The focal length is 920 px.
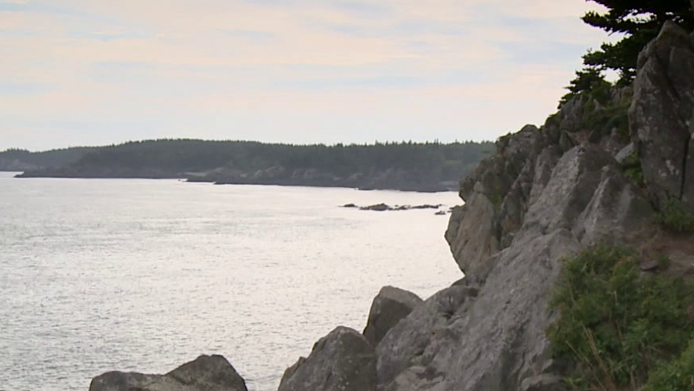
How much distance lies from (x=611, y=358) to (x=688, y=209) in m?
4.79

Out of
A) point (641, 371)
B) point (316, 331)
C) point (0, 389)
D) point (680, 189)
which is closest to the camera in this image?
point (641, 371)

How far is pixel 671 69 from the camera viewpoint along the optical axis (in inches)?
695

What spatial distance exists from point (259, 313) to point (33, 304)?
16.2 metres

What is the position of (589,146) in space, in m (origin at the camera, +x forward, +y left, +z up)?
(19.12, -5.12, 1.03)

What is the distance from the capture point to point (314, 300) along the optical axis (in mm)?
55170

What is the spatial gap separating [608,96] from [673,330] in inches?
542

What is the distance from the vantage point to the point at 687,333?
1293 centimetres

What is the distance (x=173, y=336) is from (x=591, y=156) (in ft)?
108

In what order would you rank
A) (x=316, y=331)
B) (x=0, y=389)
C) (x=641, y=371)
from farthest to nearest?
(x=316, y=331) → (x=0, y=389) → (x=641, y=371)

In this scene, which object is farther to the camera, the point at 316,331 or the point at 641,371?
the point at 316,331

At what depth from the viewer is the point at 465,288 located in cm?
1949

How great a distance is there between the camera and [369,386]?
1919 cm

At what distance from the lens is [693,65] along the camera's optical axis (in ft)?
57.9

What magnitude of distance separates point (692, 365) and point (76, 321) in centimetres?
4529

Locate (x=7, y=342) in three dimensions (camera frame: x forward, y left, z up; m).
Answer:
(47.44, 16.82, -7.41)

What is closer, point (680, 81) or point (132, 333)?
point (680, 81)

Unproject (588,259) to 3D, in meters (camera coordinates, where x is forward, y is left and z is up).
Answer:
(14.73, -3.95, -1.04)

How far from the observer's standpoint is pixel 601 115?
77.2 ft

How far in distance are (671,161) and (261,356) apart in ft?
91.6

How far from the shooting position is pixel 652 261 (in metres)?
15.1

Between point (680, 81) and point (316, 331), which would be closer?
point (680, 81)

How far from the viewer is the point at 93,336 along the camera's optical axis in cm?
4828
